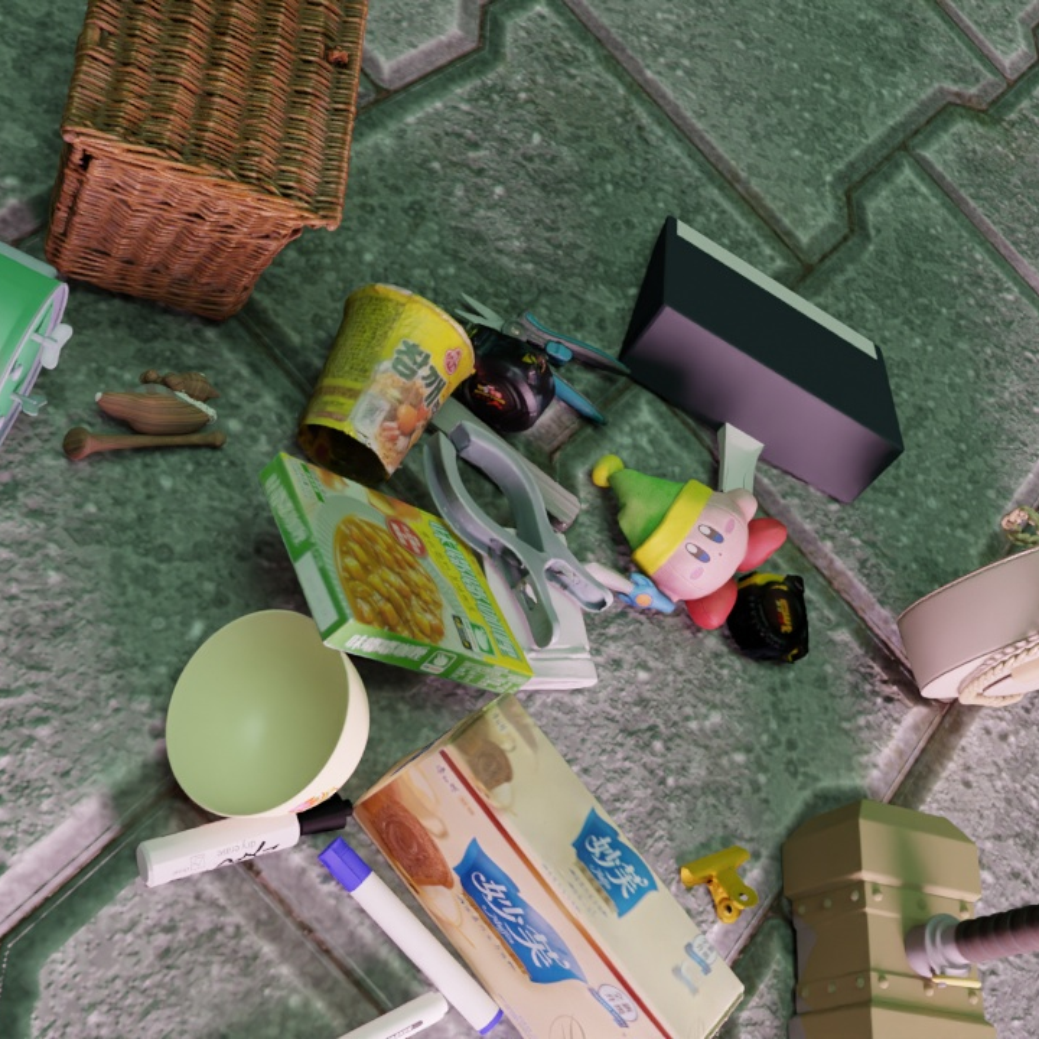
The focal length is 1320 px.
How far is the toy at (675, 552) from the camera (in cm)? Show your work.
Edge pixels: (594, 484), (786, 535)
True size across the view ~ 14.6 cm
Size in the image = sqrt((786 - 594)**2 + (535 - 484)**2) = 199 px
Depth = focal length * true size / size in the image = 1320 * 14.6 / 199 = 96.8 cm
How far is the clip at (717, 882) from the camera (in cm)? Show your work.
Edge pixels: (680, 880), (749, 854)
True size across the view ~ 5.0 cm
Size in the image = sqrt((749 - 680)**2 + (880 - 854)**2) = 74 px
Depth = focal length * true size / size in the image = 1320 * 5.0 / 74 = 89.2 cm
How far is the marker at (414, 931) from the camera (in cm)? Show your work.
Edge pixels: (328, 846), (494, 1026)
True size across the view ~ 14.4 cm
Size in the image = sqrt((494 - 328)**2 + (1026 - 846)**2) = 245 px
Depth = focal length * true size / size in the image = 1320 * 14.4 / 245 = 77.6 cm
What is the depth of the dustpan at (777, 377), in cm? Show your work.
Edge pixels: (640, 288), (902, 452)
True size across the view ~ 25.3 cm
Size in the image = sqrt((902 - 640)**2 + (452 - 288)**2) = 309 px
Depth = focal length * true size / size in the image = 1320 * 25.3 / 309 = 108.1 cm
